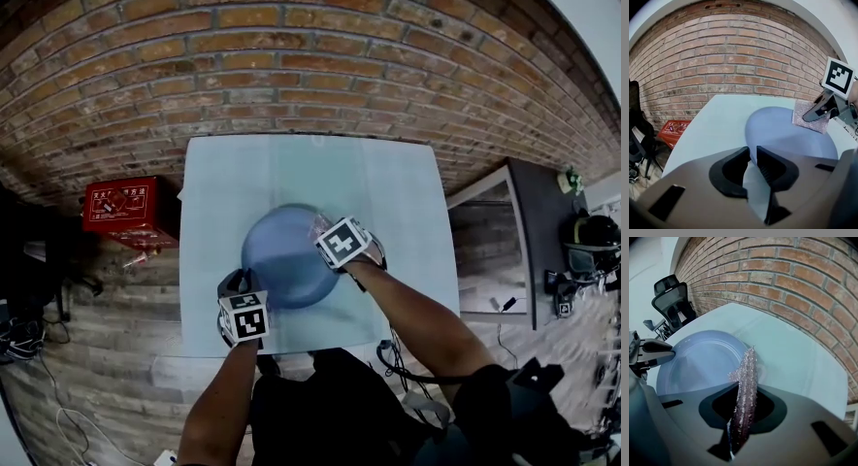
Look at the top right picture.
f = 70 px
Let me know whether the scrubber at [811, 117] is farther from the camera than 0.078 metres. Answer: yes
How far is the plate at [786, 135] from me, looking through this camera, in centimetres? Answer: 14.3 centimetres
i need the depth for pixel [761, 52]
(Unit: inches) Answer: 12.1 inches
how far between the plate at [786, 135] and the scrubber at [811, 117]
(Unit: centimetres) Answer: 10.0 centimetres
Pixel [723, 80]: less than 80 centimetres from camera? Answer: yes
